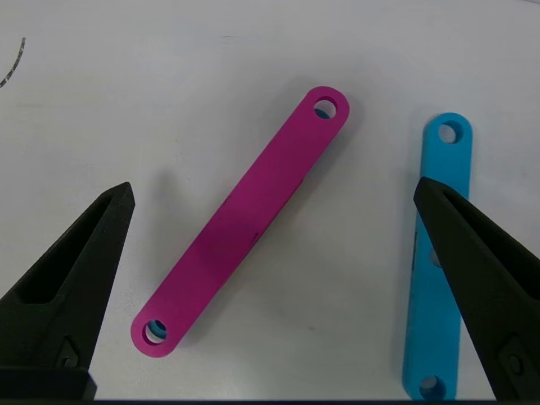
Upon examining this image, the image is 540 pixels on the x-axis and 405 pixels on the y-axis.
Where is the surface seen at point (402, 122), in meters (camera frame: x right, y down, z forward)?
(0.057, -0.035, 0.162)

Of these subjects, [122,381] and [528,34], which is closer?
[122,381]

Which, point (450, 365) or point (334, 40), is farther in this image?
point (334, 40)

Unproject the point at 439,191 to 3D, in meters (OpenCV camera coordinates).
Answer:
(0.052, -0.003, 0.117)

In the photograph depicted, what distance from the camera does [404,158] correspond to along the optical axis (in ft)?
0.525

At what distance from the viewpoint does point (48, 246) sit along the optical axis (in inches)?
5.98

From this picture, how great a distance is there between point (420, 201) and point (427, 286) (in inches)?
1.54

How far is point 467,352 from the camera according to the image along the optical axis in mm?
149

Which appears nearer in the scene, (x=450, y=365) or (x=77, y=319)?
(x=77, y=319)

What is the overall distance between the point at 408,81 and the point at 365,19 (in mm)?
34

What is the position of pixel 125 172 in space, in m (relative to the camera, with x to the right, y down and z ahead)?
(-0.064, -0.013, 0.157)

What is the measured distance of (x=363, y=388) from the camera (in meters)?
0.146

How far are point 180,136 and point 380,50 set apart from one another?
0.097m

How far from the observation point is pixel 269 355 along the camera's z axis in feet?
0.483

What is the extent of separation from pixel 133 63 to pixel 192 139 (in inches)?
1.81

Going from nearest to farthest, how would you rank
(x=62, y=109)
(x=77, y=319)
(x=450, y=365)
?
(x=77, y=319), (x=450, y=365), (x=62, y=109)

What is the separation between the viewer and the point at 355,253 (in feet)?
0.504

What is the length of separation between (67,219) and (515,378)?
16.1 cm

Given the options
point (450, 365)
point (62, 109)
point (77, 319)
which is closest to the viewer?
point (77, 319)

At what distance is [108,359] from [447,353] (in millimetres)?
133

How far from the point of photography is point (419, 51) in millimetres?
167

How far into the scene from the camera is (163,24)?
0.548ft

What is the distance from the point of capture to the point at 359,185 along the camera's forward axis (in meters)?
0.158
